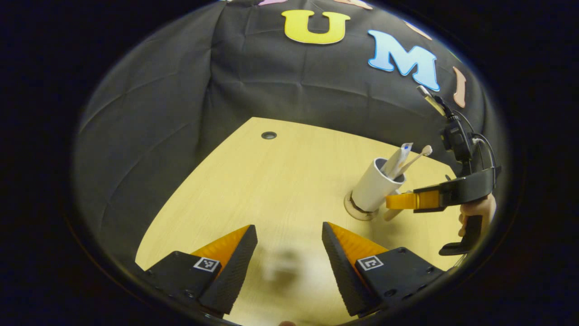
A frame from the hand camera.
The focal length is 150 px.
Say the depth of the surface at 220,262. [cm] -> Looks like 6.7 cm.
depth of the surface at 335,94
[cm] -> The camera is 52.5 cm from the surface at 335,94.
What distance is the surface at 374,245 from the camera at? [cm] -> Maybe 8.1 cm.
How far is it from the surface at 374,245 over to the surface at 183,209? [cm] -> Approximately 35.0 cm.
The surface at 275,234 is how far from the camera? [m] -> The surface at 275,234 sits about 0.237 m away.
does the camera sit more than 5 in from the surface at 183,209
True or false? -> true
